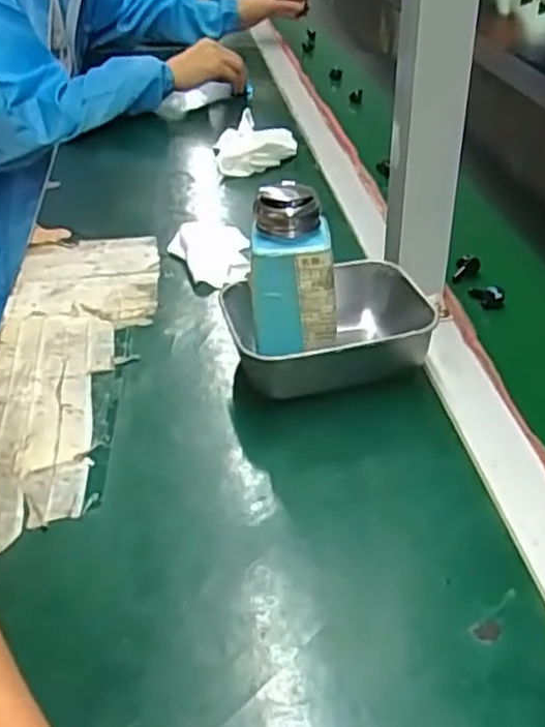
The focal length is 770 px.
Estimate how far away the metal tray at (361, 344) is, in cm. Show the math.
Edge pixels: (235, 347), (434, 308)
Physical size ~ 13.9 cm
Size in the image = sqrt((434 - 235)**2 + (347 - 308)**2) = 203 px
Distance from the camera = focal length * physical size / size in the image = 770 * 13.9 / 203 = 52.7 cm
